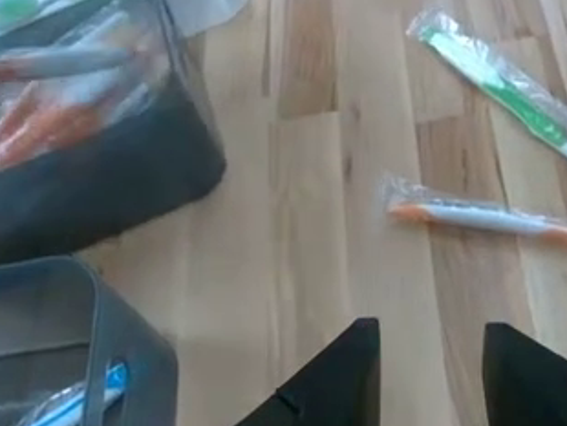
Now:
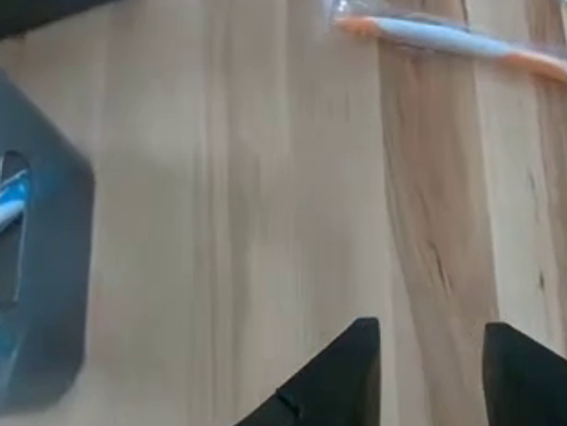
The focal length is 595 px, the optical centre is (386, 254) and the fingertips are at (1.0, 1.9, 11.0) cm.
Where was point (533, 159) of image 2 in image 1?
out of view
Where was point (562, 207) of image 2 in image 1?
out of view
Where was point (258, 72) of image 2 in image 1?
[321, 258]
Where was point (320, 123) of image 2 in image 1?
[379, 301]
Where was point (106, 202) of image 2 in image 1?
[188, 384]
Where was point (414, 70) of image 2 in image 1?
[463, 250]
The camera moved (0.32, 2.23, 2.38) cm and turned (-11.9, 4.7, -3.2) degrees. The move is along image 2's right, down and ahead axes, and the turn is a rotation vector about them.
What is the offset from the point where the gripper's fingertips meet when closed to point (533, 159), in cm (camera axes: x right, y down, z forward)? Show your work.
Same point in image 1: out of view, so can't triangulate
Estimated depth ≈ 26.4 cm
Right of the camera = (x - centre x) · depth / focal length = (533 - 386) · 26.4 / 595 = 6.5 cm
Down from the camera = (y - centre y) · depth / focal length = (159 - 254) · 26.4 / 595 = -4.2 cm
From the fingertips = (right, down, depth) - fingertips = (6.5, -4.2, 26.4) - (1.0, 1.9, 11.0) = (5.5, -6.1, 15.4) cm
Between the fingers? no
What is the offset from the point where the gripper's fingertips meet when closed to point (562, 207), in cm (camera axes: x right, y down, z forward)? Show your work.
Same point in image 1: out of view, so can't triangulate
Estimated depth ≈ 25.7 cm
Right of the camera = (x - centre x) · depth / focal length = (562 - 386) · 25.7 / 595 = 7.6 cm
Down from the camera = (y - centre y) · depth / focal length = (207 - 254) · 25.7 / 595 = -2.0 cm
From the fingertips = (right, down, depth) - fingertips = (7.6, -2.0, 25.7) - (1.0, 1.9, 11.0) = (6.6, -3.9, 14.7) cm
Between the fingers? no
